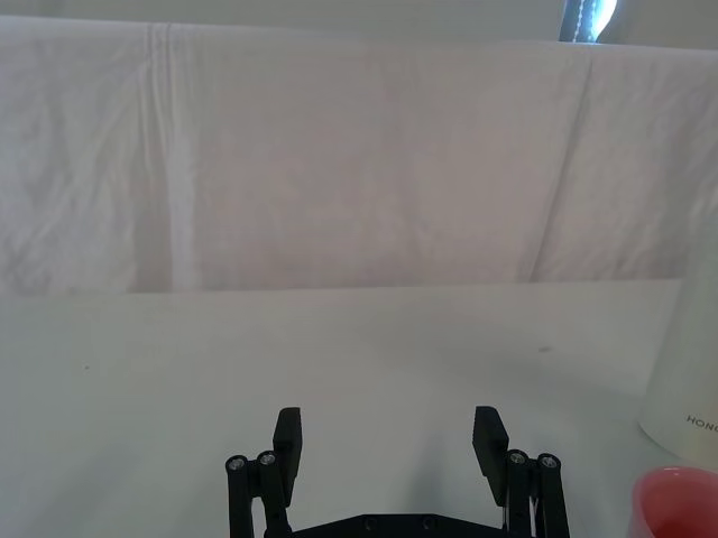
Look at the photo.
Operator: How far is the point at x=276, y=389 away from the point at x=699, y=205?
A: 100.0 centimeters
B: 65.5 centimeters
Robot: B
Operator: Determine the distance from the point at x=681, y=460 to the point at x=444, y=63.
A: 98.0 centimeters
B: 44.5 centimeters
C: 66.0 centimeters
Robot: B
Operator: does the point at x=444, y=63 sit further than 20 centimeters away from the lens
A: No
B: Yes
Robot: B
